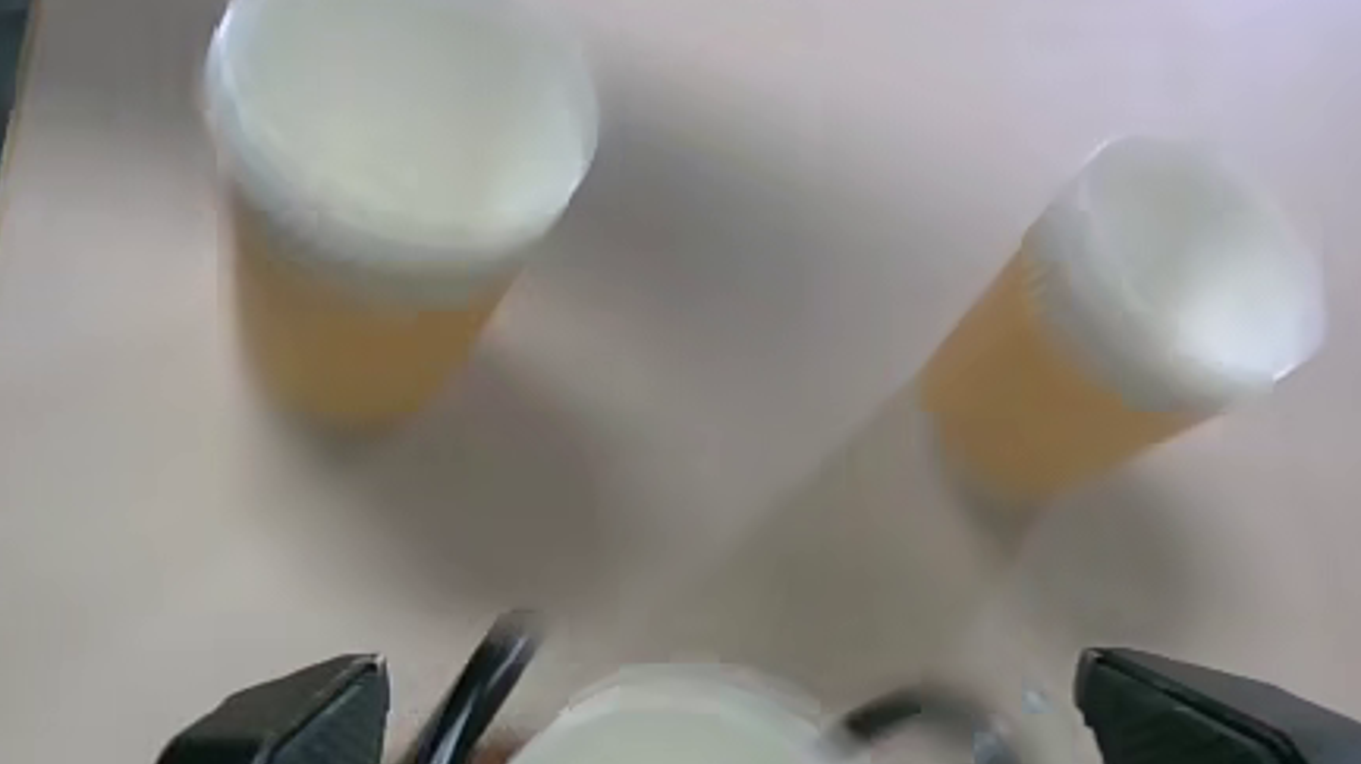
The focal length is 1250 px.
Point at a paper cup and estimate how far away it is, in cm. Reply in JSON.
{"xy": [400, 114], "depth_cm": 27.3}
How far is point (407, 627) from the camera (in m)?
0.286
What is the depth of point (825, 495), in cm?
34.1
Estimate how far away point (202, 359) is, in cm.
29.2
